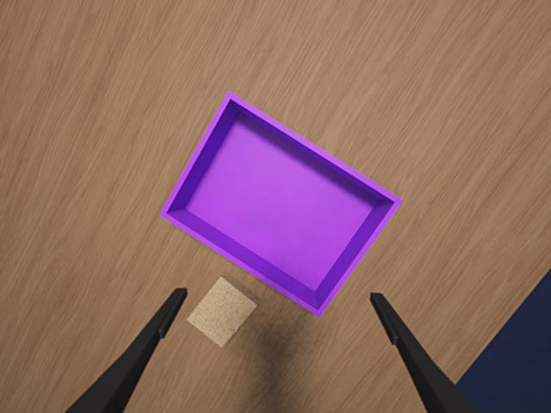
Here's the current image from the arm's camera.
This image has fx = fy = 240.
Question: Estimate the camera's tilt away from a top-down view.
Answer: Approx. 8°.

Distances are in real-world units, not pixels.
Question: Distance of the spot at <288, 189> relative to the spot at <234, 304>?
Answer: Approx. 17.4 centimetres.

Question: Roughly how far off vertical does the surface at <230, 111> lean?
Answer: Approx. 0°.

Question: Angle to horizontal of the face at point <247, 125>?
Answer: Approx. 0°.

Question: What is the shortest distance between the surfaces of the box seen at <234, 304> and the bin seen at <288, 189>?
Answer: Approx. 4.1 centimetres.

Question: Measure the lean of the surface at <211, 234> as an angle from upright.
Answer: Approx. 0°.

